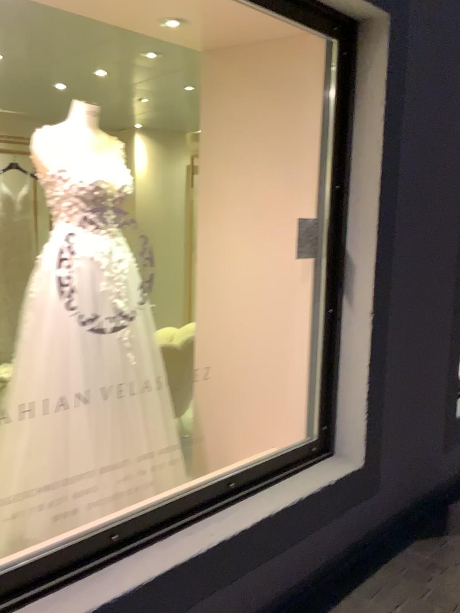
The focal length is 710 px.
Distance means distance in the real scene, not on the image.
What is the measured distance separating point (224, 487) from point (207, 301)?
1016mm

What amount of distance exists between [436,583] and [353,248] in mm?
1289

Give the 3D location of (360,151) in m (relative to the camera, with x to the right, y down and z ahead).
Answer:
(0.50, -0.59, 2.73)

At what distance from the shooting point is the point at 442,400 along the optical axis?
3412 millimetres

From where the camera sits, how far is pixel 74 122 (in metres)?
2.68

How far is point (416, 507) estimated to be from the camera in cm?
322

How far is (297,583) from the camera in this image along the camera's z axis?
8.04ft

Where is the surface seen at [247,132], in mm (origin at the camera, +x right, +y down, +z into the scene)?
(72, -718, 2950)

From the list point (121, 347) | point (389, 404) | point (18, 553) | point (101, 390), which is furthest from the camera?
point (389, 404)

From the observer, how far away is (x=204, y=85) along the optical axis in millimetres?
3107

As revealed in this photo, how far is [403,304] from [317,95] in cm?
92

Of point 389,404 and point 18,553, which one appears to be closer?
point 18,553

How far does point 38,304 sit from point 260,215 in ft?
3.18

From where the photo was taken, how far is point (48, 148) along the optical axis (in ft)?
8.35

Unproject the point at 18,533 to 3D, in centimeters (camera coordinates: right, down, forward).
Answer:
(-81, 87, 268)

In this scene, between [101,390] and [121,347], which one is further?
[101,390]

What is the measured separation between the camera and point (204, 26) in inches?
107

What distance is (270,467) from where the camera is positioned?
258 cm

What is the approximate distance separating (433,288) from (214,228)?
102 centimetres

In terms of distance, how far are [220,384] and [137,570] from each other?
1.32m

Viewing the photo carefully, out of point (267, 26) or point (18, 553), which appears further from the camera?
point (267, 26)

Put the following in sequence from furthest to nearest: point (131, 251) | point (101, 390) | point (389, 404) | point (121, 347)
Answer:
1. point (389, 404)
2. point (101, 390)
3. point (121, 347)
4. point (131, 251)

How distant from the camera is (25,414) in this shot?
2552 millimetres
